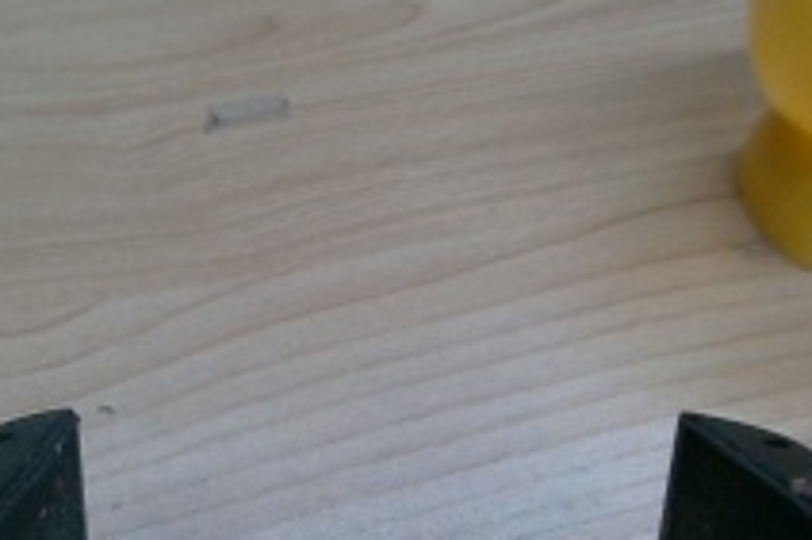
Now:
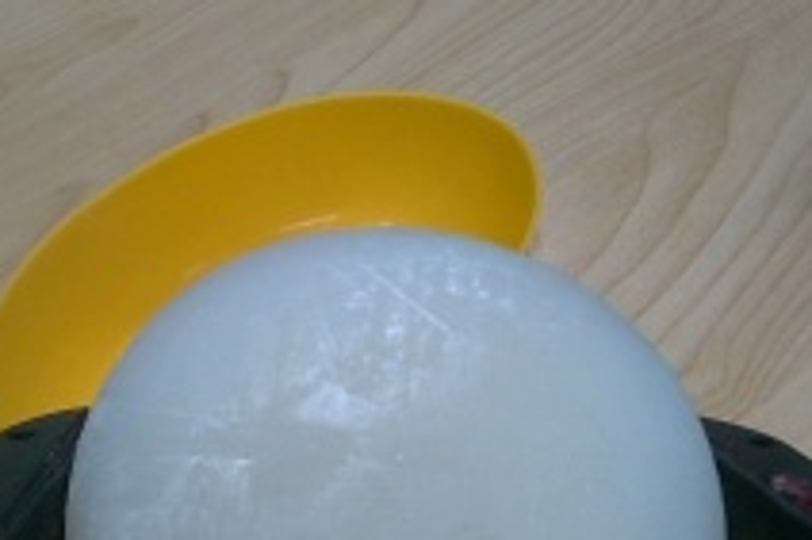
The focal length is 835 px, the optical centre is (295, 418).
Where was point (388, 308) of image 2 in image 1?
out of view
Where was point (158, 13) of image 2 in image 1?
out of view
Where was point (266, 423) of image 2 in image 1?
out of view
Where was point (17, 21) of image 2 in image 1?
out of view
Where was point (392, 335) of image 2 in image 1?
out of view
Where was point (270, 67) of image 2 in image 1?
out of view
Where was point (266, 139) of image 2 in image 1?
out of view
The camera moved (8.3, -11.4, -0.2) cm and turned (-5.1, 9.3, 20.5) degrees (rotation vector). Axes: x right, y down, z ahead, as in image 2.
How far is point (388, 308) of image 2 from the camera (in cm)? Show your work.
Match in image 1: out of view, so can't triangulate
Estimated depth ≈ 8.2 cm
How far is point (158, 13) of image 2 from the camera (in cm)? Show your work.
Match in image 1: out of view, so can't triangulate
Estimated depth ≈ 29.7 cm
